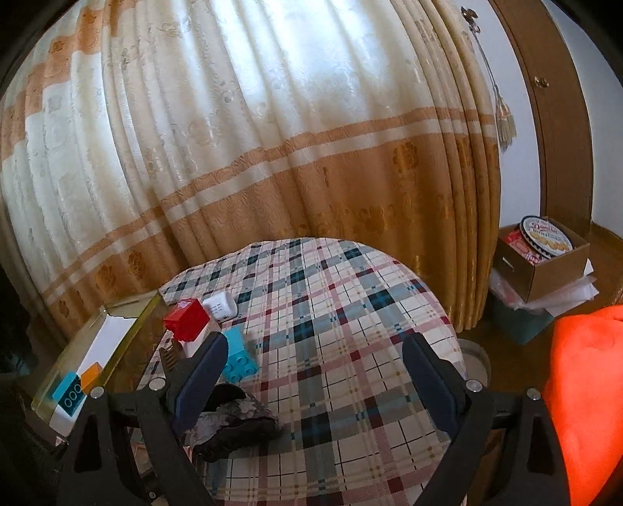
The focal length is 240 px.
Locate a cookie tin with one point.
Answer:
(546, 238)

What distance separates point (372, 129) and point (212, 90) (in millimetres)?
372

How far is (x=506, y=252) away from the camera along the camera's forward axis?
0.620 m

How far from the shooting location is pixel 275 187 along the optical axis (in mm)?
461

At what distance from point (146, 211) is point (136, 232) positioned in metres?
0.126

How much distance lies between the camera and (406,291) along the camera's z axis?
22.5 cm

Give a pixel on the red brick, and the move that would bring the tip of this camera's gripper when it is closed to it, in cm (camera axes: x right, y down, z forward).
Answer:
(186, 319), offset (-13.8, 1.8, 9.9)

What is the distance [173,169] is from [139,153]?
0.401ft

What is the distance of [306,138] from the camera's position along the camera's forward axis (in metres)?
0.449

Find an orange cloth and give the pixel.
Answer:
(585,390)

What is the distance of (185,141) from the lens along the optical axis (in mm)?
410

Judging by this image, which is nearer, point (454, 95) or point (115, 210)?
point (454, 95)

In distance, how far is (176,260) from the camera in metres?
0.552

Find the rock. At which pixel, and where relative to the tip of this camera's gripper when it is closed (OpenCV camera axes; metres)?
(234,420), offset (-0.055, 0.066, 0.002)

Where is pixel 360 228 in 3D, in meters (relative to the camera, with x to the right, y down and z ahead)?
(0.124, -0.106, 0.628)

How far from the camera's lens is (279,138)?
46.8 cm

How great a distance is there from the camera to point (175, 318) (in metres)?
0.220

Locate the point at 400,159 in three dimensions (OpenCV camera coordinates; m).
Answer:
(0.231, -0.293, 0.565)

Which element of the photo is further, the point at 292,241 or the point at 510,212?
the point at 510,212

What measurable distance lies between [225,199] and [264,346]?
1.219 ft

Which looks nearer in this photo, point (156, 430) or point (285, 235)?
point (156, 430)
